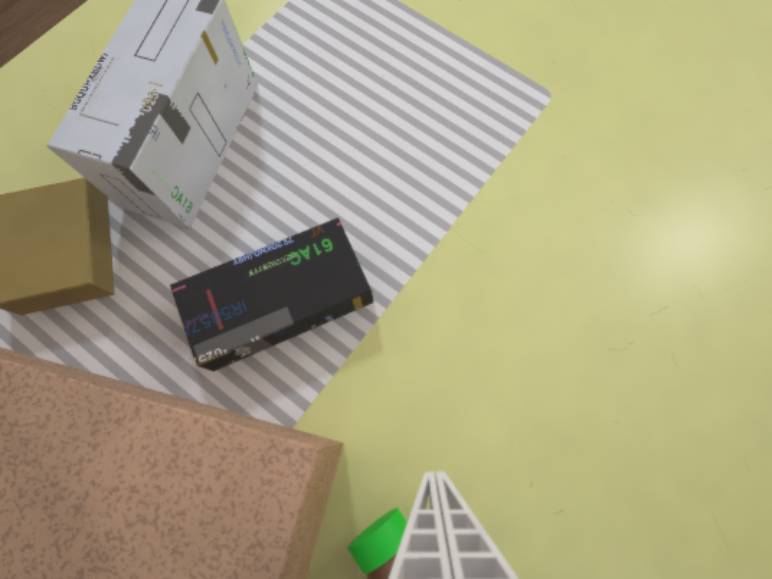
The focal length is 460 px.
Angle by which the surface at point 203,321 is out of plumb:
90 deg
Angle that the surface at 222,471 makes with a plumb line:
90 deg
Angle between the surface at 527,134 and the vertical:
89 deg
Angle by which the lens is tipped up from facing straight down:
17 deg
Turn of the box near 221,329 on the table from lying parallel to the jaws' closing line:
24 deg
